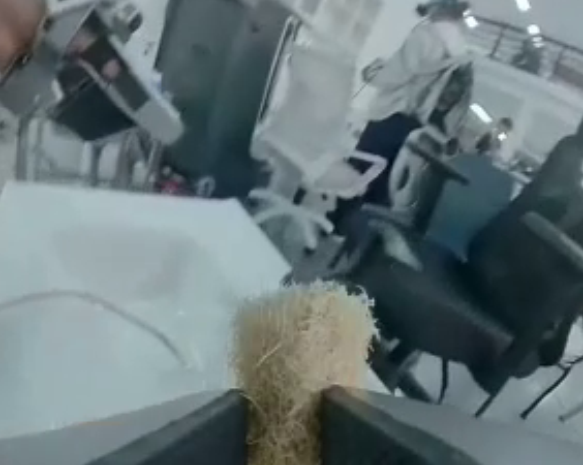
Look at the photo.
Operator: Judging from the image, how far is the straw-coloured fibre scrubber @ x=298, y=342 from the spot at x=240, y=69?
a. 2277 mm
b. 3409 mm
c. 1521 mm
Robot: c.
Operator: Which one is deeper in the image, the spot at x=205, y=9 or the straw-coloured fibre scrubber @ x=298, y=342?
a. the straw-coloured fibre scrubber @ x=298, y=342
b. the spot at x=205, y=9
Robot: b.
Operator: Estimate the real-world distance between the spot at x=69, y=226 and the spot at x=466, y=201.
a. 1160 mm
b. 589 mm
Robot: a.
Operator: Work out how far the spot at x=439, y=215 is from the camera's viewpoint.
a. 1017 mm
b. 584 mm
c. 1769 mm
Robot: a.
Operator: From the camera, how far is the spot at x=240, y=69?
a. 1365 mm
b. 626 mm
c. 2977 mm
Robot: a.
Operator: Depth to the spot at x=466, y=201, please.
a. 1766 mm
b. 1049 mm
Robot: b.
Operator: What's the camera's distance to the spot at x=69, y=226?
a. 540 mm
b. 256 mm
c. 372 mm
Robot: c.
